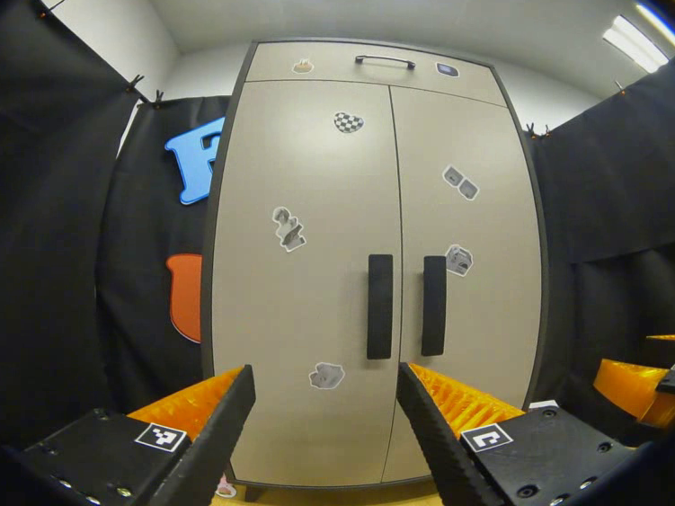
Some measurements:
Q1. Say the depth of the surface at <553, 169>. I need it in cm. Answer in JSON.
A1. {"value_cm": 59.0}

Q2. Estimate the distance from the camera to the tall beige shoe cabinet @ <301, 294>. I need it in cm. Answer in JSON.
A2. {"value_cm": 35.7}

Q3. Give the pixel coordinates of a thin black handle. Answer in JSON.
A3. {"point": [384, 60]}

